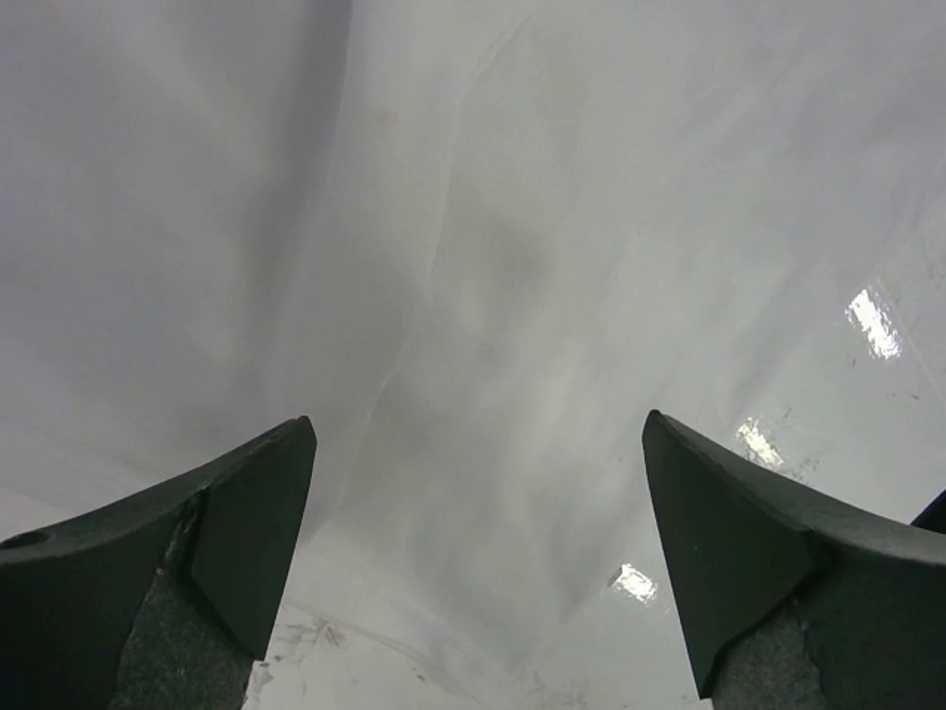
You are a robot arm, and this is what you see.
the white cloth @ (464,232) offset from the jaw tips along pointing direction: 6.4 cm
